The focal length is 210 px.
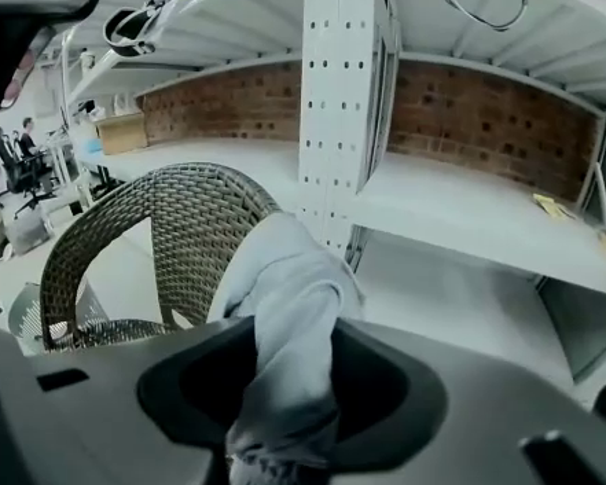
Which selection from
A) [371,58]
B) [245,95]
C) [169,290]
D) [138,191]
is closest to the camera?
[371,58]

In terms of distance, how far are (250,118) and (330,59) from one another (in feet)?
3.103

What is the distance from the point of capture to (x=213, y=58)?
0.731m

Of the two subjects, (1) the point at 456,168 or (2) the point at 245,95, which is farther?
(2) the point at 245,95

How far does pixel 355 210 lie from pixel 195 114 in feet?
4.563

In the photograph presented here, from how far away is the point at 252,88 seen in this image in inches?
35.61

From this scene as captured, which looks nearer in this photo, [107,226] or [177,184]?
[177,184]

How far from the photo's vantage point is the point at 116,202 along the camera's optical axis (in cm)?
28.3

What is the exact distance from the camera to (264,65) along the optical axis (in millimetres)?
811

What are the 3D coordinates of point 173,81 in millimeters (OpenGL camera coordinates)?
(-845, 1032, -970)

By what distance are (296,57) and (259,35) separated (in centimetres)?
23.1

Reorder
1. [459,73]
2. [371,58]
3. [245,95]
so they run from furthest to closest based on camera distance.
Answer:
[245,95] → [459,73] → [371,58]

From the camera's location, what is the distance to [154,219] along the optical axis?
292mm

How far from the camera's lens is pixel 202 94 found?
103.6cm

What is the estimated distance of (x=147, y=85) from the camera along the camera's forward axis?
1038 mm

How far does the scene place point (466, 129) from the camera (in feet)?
2.084

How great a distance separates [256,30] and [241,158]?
1.486ft

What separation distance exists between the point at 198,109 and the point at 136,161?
30.15 inches

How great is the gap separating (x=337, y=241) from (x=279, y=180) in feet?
0.537

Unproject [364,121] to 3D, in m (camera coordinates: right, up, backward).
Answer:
(0.091, 0.173, -0.263)

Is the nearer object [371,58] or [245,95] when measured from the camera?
[371,58]

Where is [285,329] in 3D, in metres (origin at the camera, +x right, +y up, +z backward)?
(-0.008, -0.040, -0.093)

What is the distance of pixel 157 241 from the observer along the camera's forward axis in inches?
11.83
